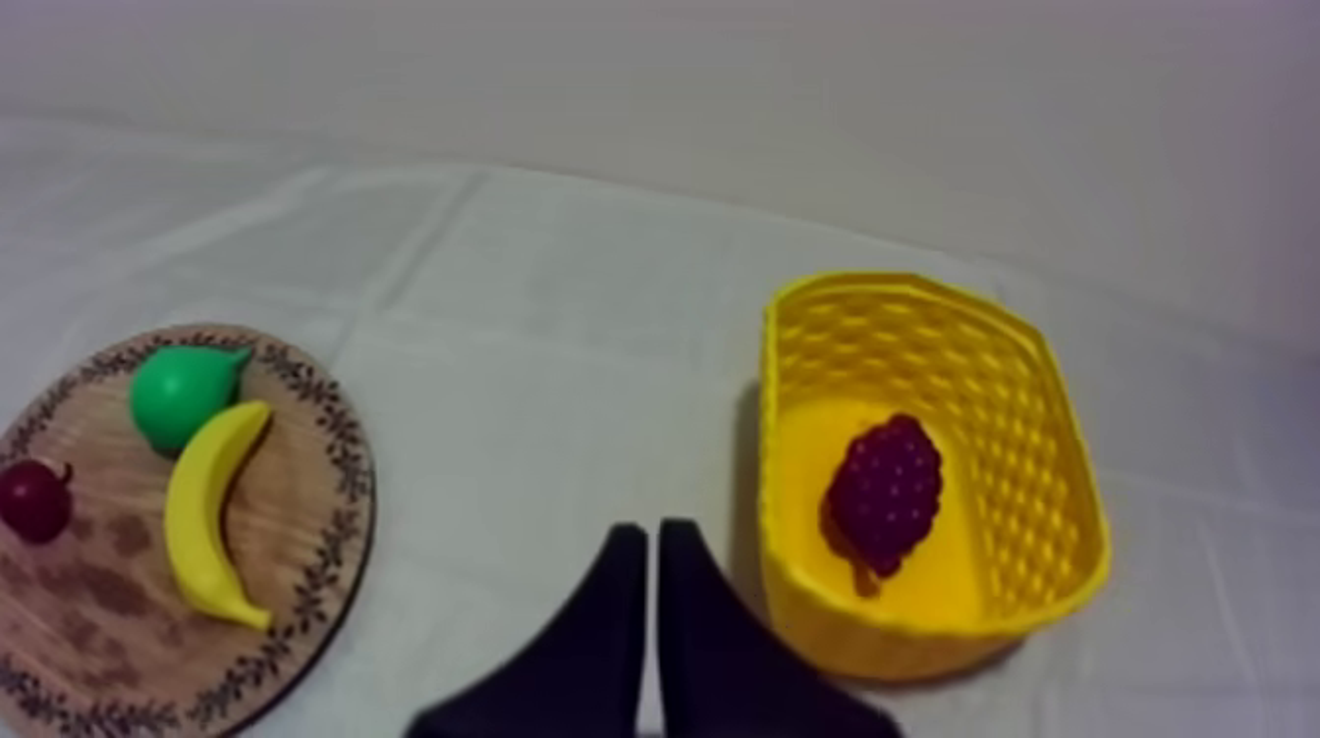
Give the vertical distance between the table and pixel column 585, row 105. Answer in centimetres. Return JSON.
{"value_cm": 6.3}
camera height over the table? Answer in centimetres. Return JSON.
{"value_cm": 37.0}
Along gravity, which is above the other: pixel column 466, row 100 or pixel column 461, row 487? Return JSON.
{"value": "pixel column 466, row 100"}
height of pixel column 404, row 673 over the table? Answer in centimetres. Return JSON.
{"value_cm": 0.0}
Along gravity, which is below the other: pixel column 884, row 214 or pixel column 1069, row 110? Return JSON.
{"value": "pixel column 884, row 214"}
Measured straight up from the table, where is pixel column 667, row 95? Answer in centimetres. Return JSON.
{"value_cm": 8.3}
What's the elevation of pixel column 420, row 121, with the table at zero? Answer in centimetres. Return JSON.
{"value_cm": 2.9}
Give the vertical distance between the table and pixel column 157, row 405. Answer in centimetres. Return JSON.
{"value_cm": 4.8}
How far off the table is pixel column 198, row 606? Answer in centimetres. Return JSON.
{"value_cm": 1.8}
